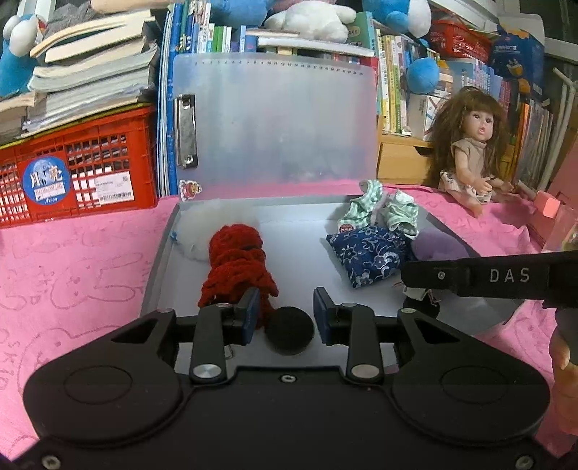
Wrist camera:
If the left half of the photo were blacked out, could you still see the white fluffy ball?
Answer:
no
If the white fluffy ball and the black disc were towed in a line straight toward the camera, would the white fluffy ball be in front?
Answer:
no
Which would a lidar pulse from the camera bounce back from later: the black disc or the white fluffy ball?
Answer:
the white fluffy ball
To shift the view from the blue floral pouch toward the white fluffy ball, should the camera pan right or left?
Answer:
left
